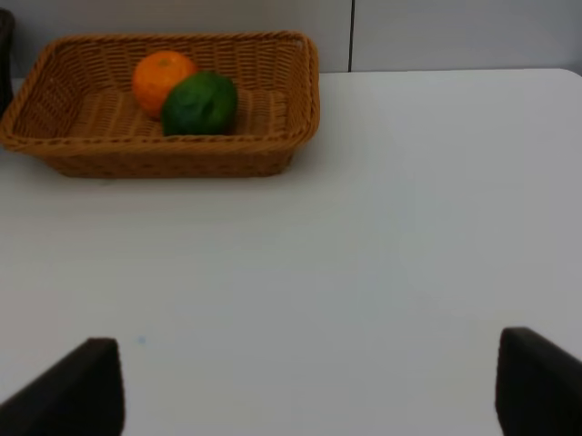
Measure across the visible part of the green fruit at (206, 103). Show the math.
True span: about 7.0 cm
Edges: (164, 103), (236, 103)
Span in pixels = 236 - 164 = 72 px
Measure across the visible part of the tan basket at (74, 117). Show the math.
True span: about 29.6 cm
Edges: (8, 108), (319, 103)
Span in pixels = sqrt((319 - 8)^2 + (108 - 103)^2) = 311 px
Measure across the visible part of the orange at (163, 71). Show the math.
True span: about 6.7 cm
Edges: (139, 102), (178, 54)
Span in pixels = sqrt((178 - 139)^2 + (102 - 54)^2) = 62 px
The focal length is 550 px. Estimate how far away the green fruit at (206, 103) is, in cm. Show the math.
Distance = focal length * true span / span in pixels = 550 * 7.0 / 72 = 53.5 cm
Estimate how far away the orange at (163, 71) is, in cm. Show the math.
Distance = focal length * true span / span in pixels = 550 * 6.7 / 62 = 59.4 cm
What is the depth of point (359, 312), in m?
0.440
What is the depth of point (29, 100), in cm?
55.6
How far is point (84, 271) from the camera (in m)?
0.479
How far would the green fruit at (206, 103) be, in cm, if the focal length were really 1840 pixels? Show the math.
Distance = focal length * true span / span in pixels = 1840 * 7.0 / 72 = 178.9 cm
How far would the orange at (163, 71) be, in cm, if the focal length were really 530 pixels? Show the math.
Distance = focal length * true span / span in pixels = 530 * 6.7 / 62 = 57.3 cm
